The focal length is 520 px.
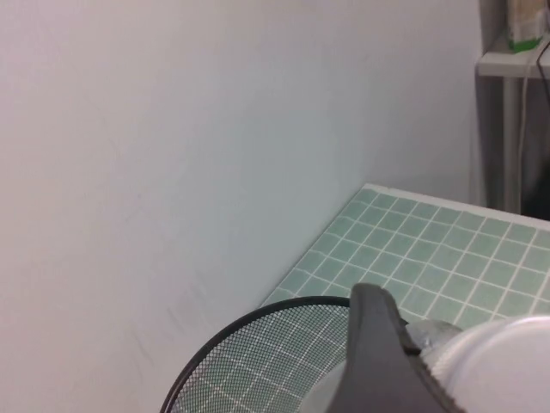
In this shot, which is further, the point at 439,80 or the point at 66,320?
the point at 439,80

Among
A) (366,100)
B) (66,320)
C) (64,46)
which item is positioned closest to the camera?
(64,46)

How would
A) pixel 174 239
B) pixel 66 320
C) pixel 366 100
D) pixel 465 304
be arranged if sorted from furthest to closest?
pixel 366 100
pixel 465 304
pixel 174 239
pixel 66 320

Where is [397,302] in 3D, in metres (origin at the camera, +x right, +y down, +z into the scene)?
(0.187, 0.132, 0.774)

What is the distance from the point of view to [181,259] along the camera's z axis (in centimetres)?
65.7

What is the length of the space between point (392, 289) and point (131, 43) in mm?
508

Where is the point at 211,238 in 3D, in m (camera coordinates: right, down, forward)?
(-0.079, 0.034, 0.689)

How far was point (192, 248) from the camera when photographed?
66.8cm

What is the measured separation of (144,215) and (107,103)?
13.4 centimetres

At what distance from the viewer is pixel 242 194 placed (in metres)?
0.715

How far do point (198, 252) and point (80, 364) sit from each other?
7.52 inches

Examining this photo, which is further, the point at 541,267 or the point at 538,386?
the point at 541,267

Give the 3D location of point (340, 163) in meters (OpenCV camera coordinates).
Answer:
(0.118, -0.085, 0.882)

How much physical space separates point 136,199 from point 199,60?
17.7cm

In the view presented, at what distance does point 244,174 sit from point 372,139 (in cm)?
32.4

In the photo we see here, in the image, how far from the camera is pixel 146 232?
0.607 m

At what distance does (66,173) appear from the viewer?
20.36 inches

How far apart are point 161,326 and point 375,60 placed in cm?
55.4

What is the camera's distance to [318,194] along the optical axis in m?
0.856

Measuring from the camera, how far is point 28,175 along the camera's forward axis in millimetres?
489

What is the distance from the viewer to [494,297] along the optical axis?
2.395 feet

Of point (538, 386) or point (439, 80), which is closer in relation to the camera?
point (538, 386)

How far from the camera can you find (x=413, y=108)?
1014mm
